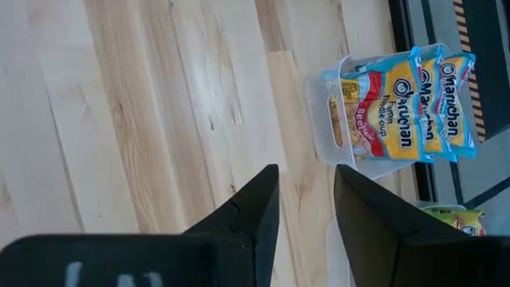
What two moves in the plane at right angles to the fingers would put the TCP in line with the packet seen at (457, 65) (centimeters)? Format: JSON Count right and up as positive.
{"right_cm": 21.6, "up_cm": 0.0}
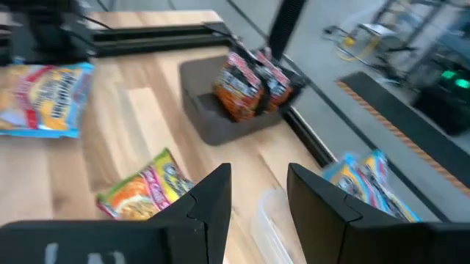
What two moves in the plane at right angles to the fingers would put the TCP in line with the packet seen at (152, 189) (centimeters)? Format: JSON Positive means right and up.
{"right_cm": -11.8, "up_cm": -11.5}
